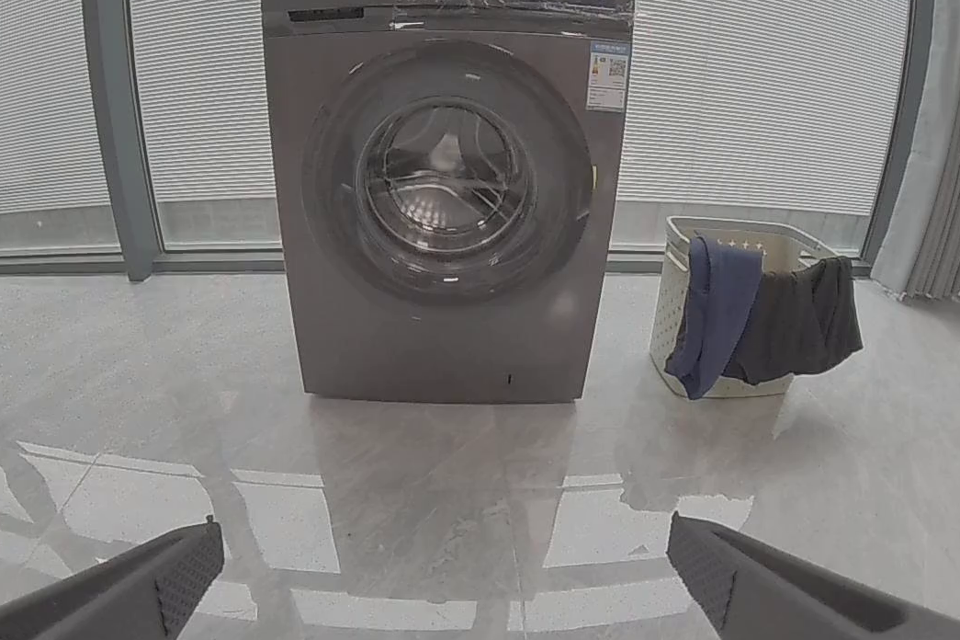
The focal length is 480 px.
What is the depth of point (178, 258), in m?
1.609
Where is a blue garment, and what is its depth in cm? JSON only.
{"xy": [721, 271], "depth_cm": 80.1}
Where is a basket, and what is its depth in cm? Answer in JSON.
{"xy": [782, 246], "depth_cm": 103.8}
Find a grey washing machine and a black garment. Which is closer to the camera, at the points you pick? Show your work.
Grey washing machine: pixel (446, 99), depth ≈ 72.6 cm
Black garment: pixel (800, 320), depth ≈ 82.5 cm
Comparison: 72.6 < 82.5
Closer: grey washing machine
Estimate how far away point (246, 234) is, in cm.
163.9
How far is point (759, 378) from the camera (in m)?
0.879
